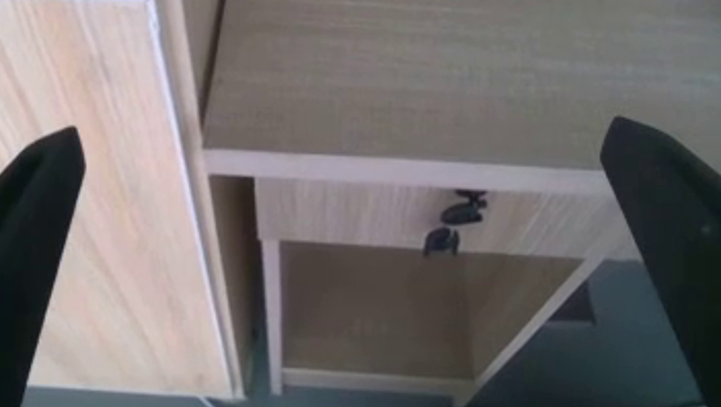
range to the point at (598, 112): 0.431 m.
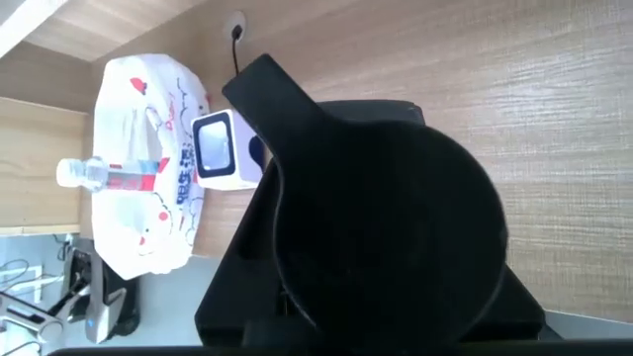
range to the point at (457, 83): 0.347 m.
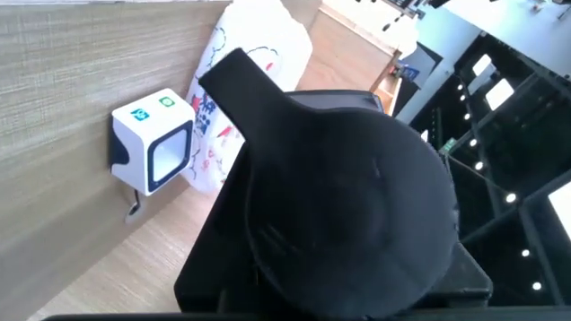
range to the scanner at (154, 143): 0.347 m.
